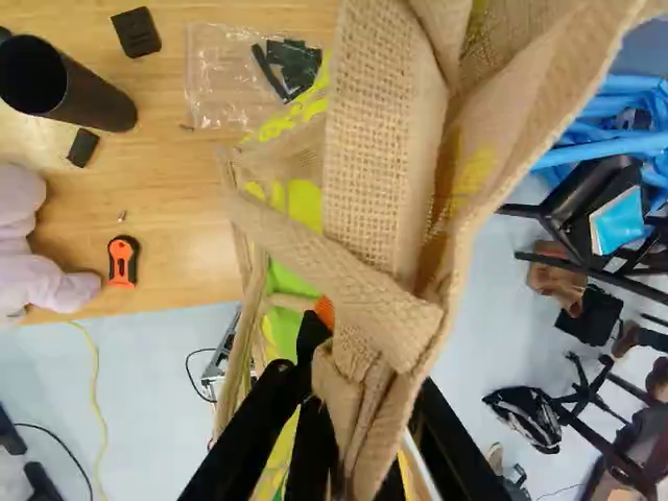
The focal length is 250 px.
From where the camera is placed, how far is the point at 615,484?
202.6 cm

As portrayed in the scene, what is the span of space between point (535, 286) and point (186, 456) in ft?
7.467

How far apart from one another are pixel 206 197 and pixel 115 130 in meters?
0.165

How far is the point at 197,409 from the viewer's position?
1351 mm

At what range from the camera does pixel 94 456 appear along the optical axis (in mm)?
1323

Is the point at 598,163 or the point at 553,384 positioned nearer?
the point at 598,163

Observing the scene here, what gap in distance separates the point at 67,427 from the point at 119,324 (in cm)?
71.7

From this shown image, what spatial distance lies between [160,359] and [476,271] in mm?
1753

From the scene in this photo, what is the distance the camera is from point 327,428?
0.097m

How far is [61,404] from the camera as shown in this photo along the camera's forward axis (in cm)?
121.5

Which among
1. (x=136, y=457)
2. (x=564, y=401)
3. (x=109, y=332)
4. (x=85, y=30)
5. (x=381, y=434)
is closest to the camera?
(x=381, y=434)

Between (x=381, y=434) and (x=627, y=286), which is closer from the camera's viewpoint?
(x=381, y=434)

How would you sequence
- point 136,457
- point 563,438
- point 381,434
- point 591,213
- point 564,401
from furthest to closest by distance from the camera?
point 563,438 > point 564,401 > point 136,457 > point 591,213 > point 381,434

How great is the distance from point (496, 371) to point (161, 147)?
6.755 feet

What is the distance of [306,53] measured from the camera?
0.441m

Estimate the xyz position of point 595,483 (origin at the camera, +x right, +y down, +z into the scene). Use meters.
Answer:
(2.411, 2.143, 2.227)

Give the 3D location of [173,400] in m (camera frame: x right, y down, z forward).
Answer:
(-0.903, 0.748, 1.313)

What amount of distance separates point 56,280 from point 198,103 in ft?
1.276

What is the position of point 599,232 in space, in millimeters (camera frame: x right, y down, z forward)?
(952, -103, 906)

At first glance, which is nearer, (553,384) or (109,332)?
(109,332)

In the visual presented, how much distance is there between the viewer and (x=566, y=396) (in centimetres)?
177.1

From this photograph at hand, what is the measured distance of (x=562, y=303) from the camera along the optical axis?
4.371ft

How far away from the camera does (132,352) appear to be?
121.0 cm
